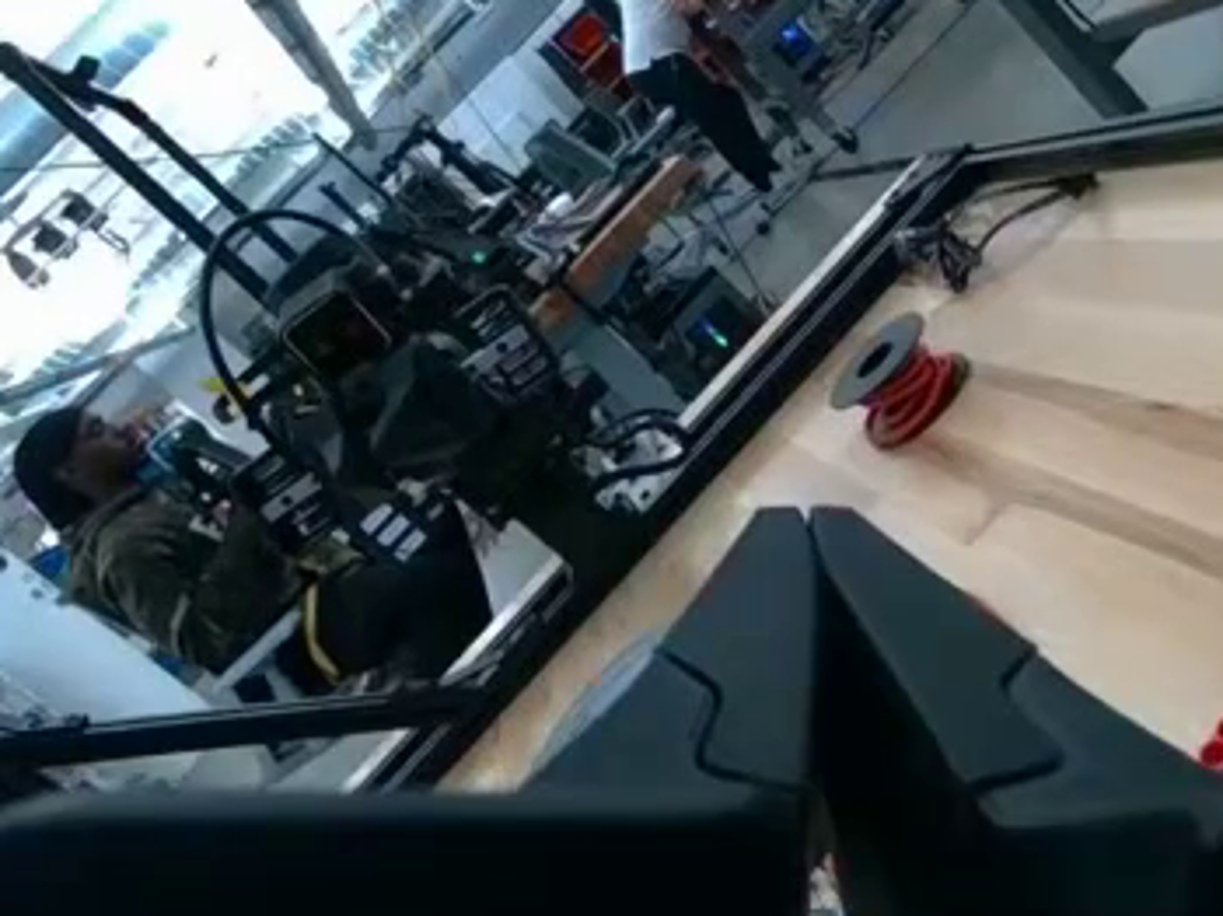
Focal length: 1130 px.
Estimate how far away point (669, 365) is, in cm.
276.7
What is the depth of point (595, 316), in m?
2.323
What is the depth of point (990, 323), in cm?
61.2
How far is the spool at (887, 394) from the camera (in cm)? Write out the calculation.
True size ≈ 5.5 cm
Endpoints: (863, 419), (932, 349)
Size in the image = √((932 − 863)² + (419 − 349)²) = 98 px
Distance from the camera = focal length × true size ÷ size in the image = 1130 × 5.5 ÷ 98 = 63.4 cm
